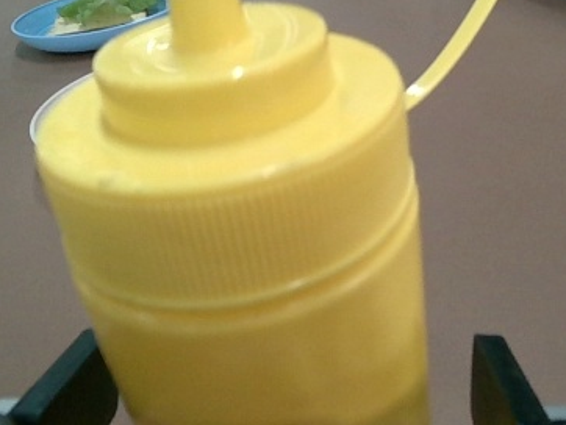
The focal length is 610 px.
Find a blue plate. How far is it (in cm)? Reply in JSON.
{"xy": [32, 27], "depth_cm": 68.1}
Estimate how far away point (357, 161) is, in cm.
8.8
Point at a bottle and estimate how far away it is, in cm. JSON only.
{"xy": [227, 171], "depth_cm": 8.1}
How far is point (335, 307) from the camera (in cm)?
9.4
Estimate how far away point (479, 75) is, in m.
0.485
